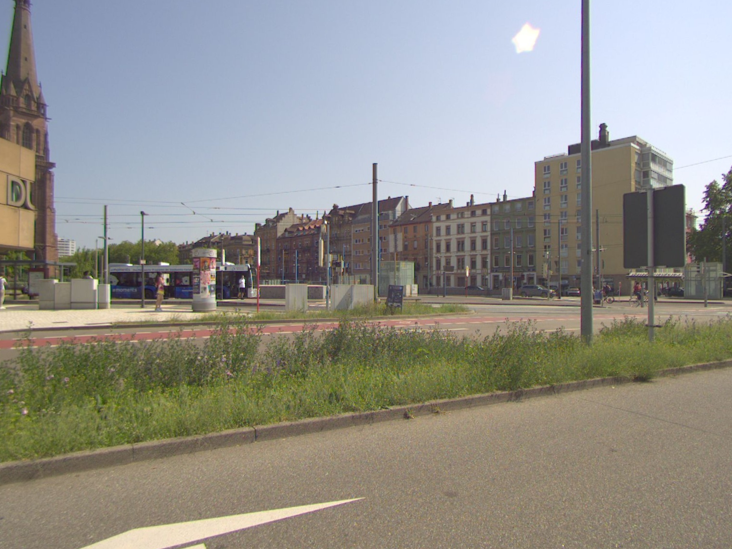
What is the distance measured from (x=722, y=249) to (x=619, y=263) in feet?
243

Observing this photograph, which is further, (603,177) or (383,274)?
(603,177)

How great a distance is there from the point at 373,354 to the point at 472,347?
164 centimetres

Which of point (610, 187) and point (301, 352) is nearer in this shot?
point (301, 352)

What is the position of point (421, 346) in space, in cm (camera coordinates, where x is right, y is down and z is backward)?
(83, 105, -716)

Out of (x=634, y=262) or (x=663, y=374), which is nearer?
(x=663, y=374)

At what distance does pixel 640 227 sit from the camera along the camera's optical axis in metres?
10.2

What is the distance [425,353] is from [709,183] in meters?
87.9

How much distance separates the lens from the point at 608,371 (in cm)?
700

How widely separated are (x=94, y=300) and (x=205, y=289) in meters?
6.00

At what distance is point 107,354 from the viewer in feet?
17.4

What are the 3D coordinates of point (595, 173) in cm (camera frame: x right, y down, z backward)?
(3726, -1576, -7797)

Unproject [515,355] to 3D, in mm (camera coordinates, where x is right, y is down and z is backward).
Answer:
(1955, 1022, -6295)

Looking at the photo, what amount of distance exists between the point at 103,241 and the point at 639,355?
37495 millimetres

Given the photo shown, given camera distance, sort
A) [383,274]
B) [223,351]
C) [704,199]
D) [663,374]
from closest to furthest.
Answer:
[223,351], [663,374], [383,274], [704,199]

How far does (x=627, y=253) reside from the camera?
10.4 meters

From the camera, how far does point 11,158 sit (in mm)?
21804

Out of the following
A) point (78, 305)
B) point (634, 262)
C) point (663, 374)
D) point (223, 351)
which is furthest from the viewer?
point (78, 305)

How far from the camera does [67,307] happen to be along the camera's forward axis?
22.0 meters

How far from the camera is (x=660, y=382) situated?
7.02 meters

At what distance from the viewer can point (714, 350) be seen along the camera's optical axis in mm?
8421

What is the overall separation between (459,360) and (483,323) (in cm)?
947

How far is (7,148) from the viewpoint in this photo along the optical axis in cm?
2151
